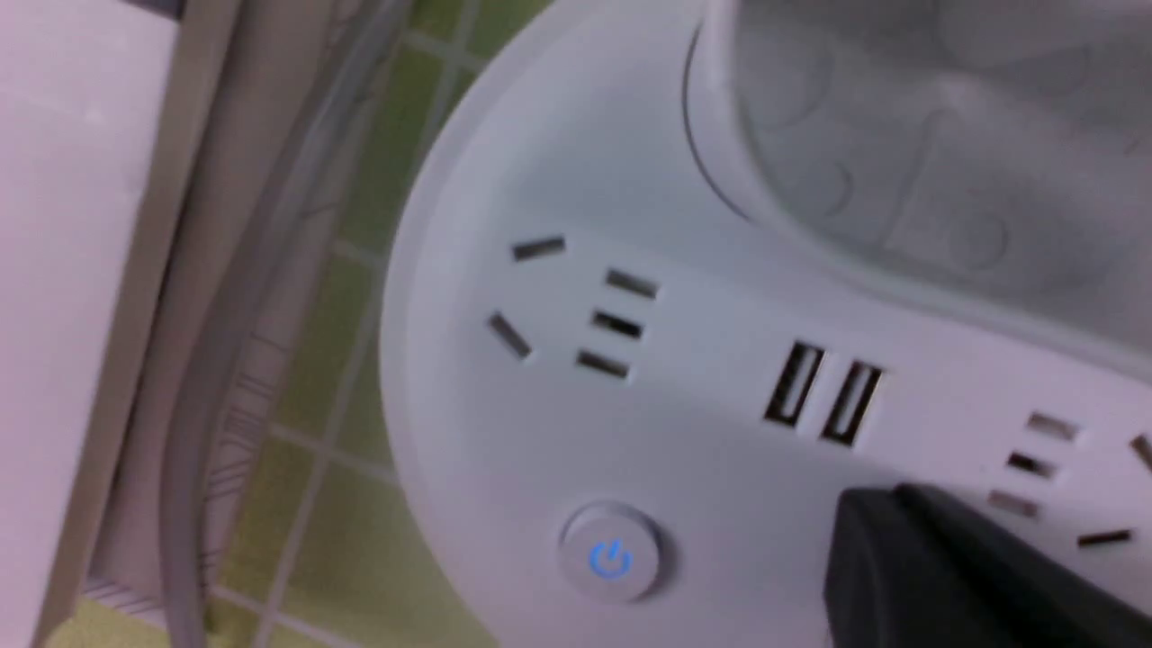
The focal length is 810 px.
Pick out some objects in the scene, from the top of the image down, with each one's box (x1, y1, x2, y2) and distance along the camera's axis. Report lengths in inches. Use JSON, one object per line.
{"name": "gray cable", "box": [159, 0, 411, 648], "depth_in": 5.5}
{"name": "white power strip", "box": [381, 0, 1152, 648], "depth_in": 4.8}

